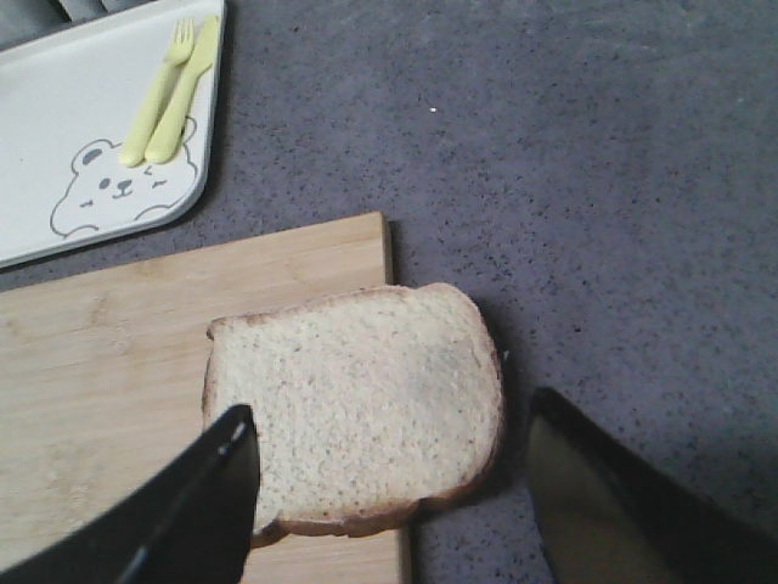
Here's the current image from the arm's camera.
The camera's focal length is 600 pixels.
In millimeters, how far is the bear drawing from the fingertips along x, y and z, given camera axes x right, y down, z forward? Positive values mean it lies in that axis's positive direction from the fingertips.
(-199, -92, 313)

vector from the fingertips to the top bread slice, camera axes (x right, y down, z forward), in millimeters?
(-9, 17, 146)

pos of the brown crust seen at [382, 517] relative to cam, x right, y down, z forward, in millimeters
(-1, 94, 236)

